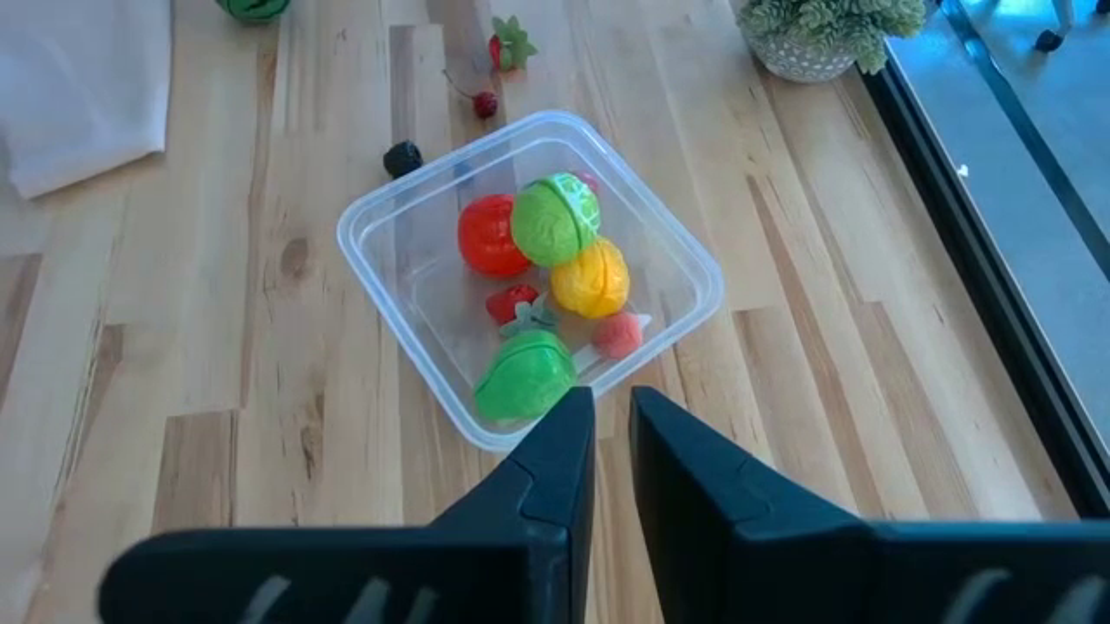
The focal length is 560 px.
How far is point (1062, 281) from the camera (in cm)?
150.1
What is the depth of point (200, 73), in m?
0.424
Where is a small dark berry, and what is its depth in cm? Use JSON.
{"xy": [403, 158], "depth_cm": 40.1}
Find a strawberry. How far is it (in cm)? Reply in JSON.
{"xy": [503, 302], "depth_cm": 35.4}
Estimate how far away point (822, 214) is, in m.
0.431
